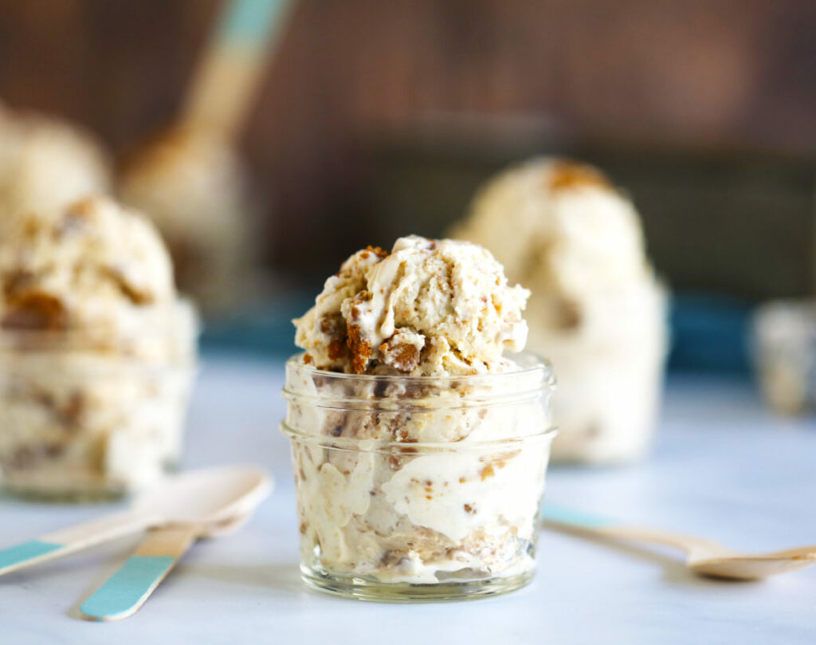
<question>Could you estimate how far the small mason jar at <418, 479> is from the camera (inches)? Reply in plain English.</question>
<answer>It's roughly 16 inches from the lens.</answer>
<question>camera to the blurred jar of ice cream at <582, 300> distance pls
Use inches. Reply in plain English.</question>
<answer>I'd say 23 inches.</answer>
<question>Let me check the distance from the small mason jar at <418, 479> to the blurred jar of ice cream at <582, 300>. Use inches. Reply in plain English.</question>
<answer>Roughly 7 inches.</answer>
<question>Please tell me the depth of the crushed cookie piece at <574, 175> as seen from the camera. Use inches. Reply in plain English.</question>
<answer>24 inches.</answer>
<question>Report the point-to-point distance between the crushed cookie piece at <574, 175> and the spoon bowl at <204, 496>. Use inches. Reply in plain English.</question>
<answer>It's about 8 inches.</answer>
